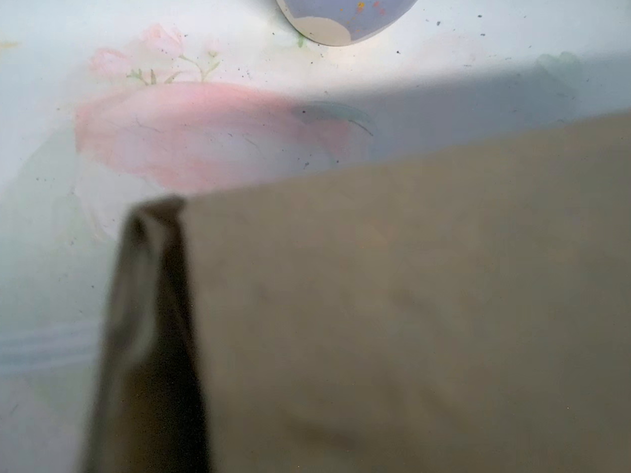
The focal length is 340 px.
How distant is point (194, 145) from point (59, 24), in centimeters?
12.4 cm
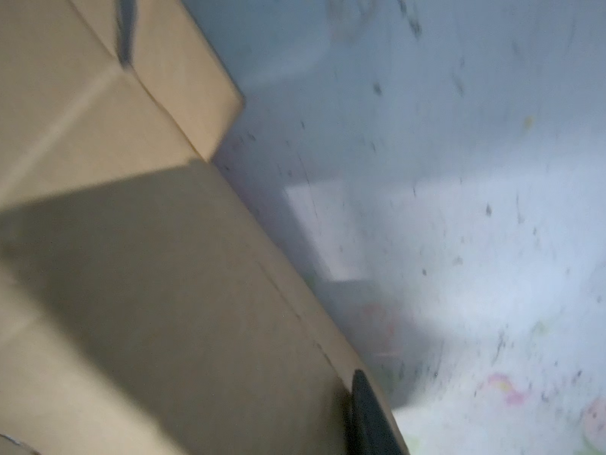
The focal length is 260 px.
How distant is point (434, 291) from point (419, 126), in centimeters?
9.6 cm
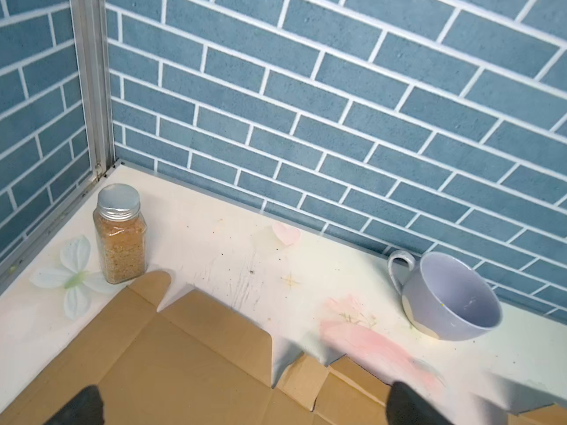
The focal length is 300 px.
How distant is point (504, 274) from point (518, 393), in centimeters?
20.8 cm
